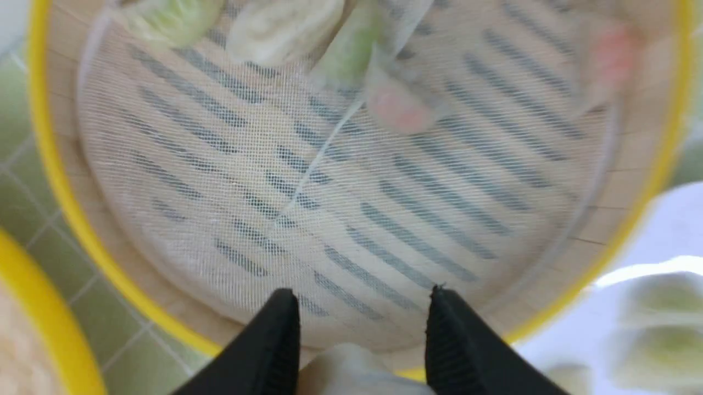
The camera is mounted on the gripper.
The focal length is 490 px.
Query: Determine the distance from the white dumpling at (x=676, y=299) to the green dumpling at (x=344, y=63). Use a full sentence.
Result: Between the white dumpling at (x=676, y=299) and the green dumpling at (x=344, y=63), the distance is 196 mm.
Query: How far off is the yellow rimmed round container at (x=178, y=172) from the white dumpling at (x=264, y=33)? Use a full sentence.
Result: The yellow rimmed round container at (x=178, y=172) lies at a distance from the white dumpling at (x=264, y=33) of about 73 mm.
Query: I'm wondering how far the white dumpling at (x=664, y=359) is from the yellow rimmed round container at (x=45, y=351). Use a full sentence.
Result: The distance of the yellow rimmed round container at (x=45, y=351) from the white dumpling at (x=664, y=359) is about 275 mm.
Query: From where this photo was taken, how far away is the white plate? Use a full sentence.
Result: Looking through the camera, the white plate is about 250 mm away.
